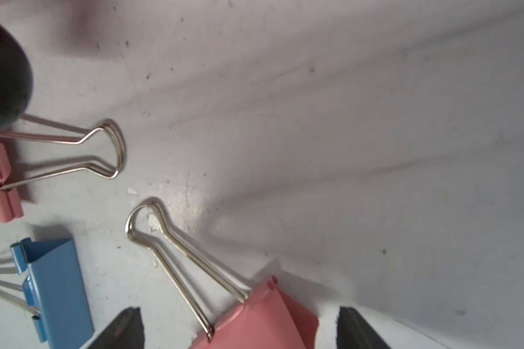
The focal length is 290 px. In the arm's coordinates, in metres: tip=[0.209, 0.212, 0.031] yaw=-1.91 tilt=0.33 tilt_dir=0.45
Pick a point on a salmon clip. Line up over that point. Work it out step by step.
Salmon clip: at (252, 342)
Where the gripper would land: (248, 305)
Error right in the picture ≈ 0.002 m
Error up in the picture ≈ -0.011 m
Picture right, in the arm's axes = (cos(yaw), sin(yaw)) = (cos(-1.91), sin(-1.91)) = (-0.333, -0.943)
Picture up, in the arm's axes = (-sin(yaw), cos(yaw)) = (0.943, -0.333)
Move = error right × picture right + error up × picture up = 0.002 × (-0.333, -0.943) + (-0.011) × (0.943, -0.333) = (-0.011, 0.002) m
Target = tip + move = (0.209, 0.212) + (-0.011, 0.002) = (0.198, 0.214) m
Length of the move = √((-0.011)² + 0.002²) = 0.011 m
Lined up before moving (within 0.02 m)? 0.011 < 0.02, so yes
